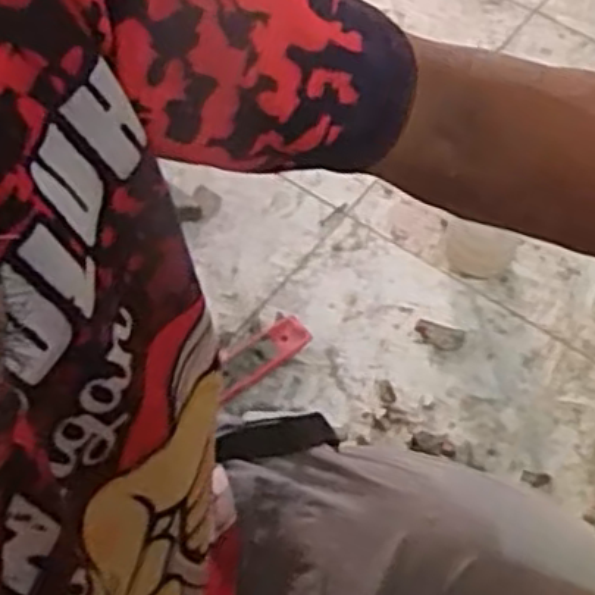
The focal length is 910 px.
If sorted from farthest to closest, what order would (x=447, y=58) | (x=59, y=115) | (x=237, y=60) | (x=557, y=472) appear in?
(x=557, y=472)
(x=447, y=58)
(x=237, y=60)
(x=59, y=115)

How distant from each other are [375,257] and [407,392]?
0.182 metres

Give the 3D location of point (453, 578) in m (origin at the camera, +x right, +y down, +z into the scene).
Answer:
(0.112, 0.201, 0.650)

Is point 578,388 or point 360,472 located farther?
point 578,388

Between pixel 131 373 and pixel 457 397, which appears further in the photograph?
pixel 457 397

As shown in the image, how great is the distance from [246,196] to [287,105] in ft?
2.536

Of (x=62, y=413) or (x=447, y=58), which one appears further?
(x=447, y=58)

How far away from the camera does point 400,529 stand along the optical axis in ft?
2.049

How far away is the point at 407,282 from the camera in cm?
105.4

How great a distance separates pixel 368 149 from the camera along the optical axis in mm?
372

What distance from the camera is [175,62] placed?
12.82 inches

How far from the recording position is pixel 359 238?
1.090m

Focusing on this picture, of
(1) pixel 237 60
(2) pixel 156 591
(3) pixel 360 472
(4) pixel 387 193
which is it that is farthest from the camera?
(4) pixel 387 193

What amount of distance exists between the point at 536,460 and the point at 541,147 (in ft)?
2.030

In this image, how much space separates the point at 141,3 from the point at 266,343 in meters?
0.691

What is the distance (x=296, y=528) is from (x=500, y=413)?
1.350 ft

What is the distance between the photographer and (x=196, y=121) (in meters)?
0.343

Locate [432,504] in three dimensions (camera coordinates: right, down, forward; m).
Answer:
(0.097, 0.147, 0.644)

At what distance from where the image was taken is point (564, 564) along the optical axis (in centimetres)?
67.6

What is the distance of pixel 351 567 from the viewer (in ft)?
1.980

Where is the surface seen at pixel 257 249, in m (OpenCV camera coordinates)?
(-0.044, -0.057, 1.080)

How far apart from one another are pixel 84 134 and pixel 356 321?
0.738m

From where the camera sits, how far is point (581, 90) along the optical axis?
0.372 metres
